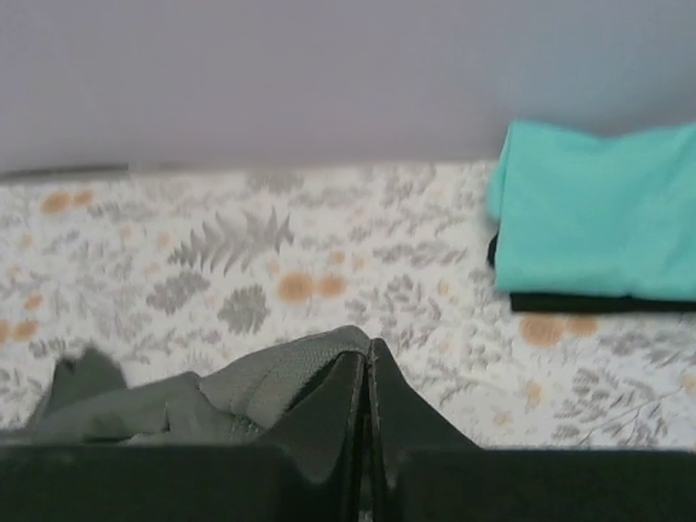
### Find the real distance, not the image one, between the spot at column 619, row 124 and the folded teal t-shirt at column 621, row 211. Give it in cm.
16.2

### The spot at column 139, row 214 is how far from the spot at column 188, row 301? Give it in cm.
16.9

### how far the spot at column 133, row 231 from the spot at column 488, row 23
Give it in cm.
48.3

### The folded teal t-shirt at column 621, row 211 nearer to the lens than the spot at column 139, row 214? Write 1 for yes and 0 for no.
1

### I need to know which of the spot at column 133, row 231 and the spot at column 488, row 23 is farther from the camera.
spot at column 133, row 231

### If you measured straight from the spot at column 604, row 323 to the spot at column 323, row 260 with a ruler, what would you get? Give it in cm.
30.2

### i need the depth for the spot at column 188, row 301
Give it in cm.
63.4

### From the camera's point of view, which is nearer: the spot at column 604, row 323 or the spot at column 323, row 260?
spot at column 604, row 323

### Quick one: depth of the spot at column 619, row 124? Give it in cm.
64.8

